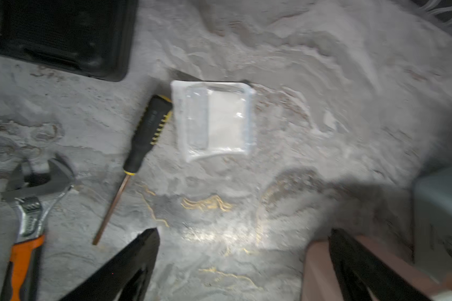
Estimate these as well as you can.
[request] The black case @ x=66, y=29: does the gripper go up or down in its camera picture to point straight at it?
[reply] Up
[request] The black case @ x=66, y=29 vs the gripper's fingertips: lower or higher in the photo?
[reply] Higher
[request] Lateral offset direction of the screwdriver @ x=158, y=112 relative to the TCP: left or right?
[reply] Left
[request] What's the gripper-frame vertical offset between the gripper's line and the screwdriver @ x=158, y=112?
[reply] Up 2.2 cm
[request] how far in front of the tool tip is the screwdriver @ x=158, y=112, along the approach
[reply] Roughly 13.1 cm
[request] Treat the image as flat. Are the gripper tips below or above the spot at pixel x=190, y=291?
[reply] Above
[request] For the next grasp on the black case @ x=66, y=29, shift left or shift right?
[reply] Left
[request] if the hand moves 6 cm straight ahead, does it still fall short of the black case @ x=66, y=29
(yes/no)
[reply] Yes
